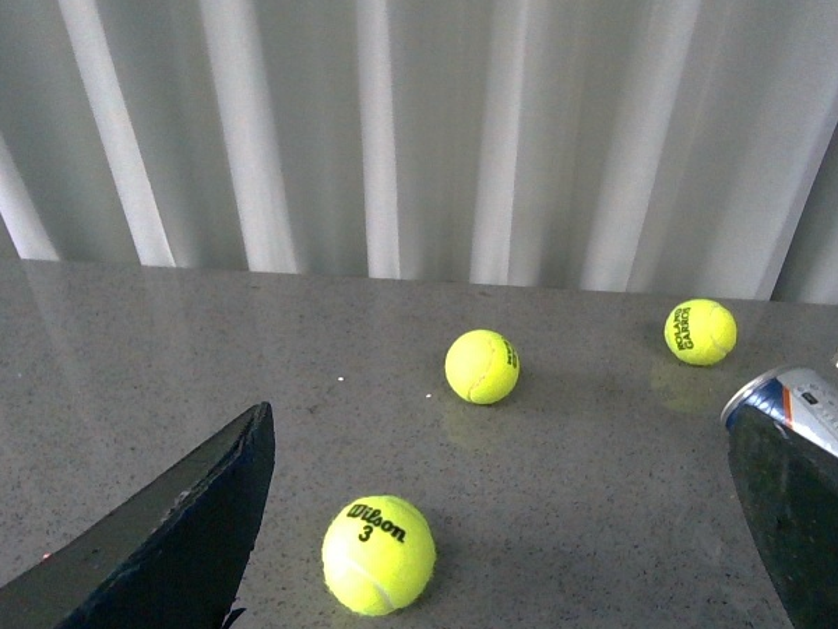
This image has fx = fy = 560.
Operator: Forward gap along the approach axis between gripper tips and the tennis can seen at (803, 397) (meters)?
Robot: 0.226 m
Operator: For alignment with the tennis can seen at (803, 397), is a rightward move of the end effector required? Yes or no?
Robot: yes
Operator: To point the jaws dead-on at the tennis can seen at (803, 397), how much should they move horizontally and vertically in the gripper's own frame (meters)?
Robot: 0.241 m right and 0.177 m down
